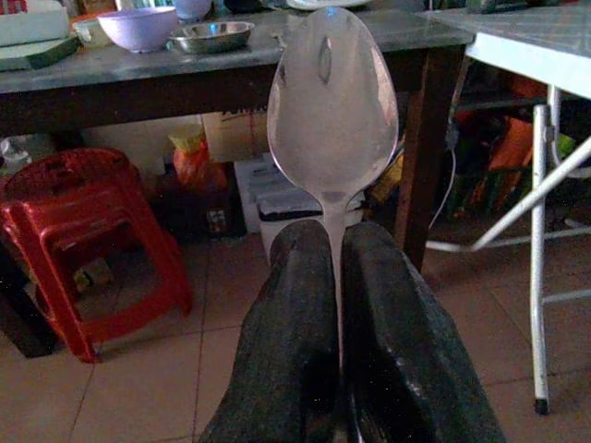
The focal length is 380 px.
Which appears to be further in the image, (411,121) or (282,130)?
(411,121)

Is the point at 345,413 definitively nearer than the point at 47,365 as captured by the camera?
Yes

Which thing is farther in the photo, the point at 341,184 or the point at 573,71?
the point at 573,71

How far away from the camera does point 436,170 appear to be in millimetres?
795

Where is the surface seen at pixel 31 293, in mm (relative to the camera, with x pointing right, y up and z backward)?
(-686, -206, -975)

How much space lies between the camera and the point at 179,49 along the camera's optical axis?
64.2 centimetres

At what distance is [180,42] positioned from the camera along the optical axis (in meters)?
0.62

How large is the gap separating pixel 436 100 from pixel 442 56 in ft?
0.26

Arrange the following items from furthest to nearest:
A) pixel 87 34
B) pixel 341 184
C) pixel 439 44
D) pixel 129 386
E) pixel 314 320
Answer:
pixel 129 386 → pixel 87 34 → pixel 439 44 → pixel 341 184 → pixel 314 320

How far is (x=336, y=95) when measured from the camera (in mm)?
118

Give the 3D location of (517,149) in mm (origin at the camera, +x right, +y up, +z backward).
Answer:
(667, 194, -1119)

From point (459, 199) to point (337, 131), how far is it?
120.6cm

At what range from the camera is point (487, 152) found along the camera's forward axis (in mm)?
1128

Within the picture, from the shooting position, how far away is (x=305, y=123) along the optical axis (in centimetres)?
12.1

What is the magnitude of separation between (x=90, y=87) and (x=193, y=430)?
2.356 ft

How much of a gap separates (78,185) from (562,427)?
114.9cm

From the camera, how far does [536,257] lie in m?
0.83

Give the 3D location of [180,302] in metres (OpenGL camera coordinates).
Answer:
(-0.320, -0.244, -1.048)

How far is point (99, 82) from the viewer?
590 mm

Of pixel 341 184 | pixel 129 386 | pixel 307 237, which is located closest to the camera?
pixel 307 237

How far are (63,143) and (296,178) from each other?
141.4cm

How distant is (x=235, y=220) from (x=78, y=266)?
53.0 cm

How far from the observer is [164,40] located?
2.211 ft
